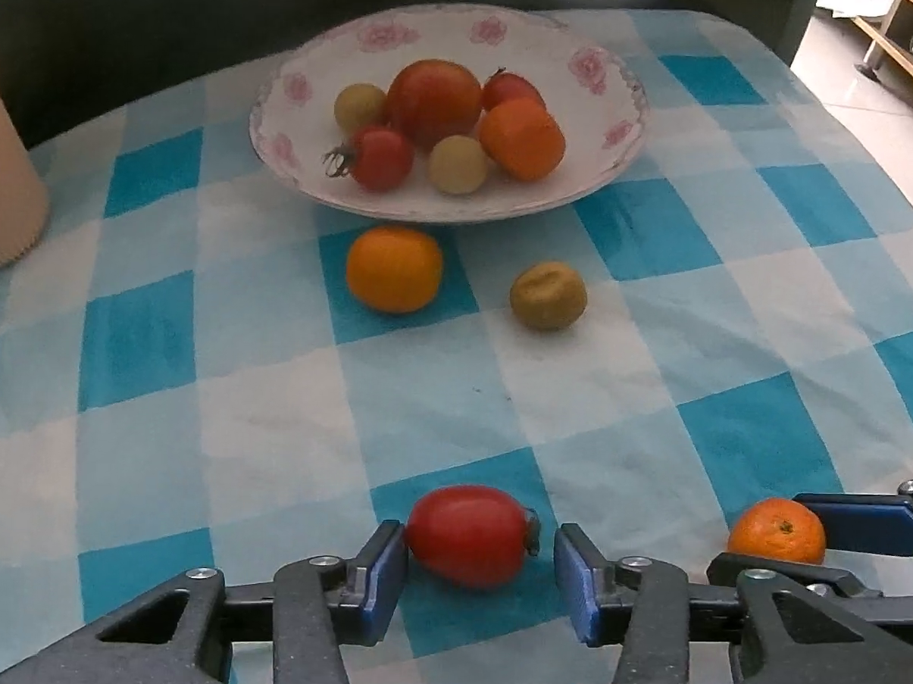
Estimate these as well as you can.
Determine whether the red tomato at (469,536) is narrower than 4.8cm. yep
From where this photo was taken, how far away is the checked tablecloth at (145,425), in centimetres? 18.1cm
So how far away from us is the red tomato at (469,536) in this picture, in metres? 0.140m
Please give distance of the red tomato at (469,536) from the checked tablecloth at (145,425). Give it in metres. 0.130m
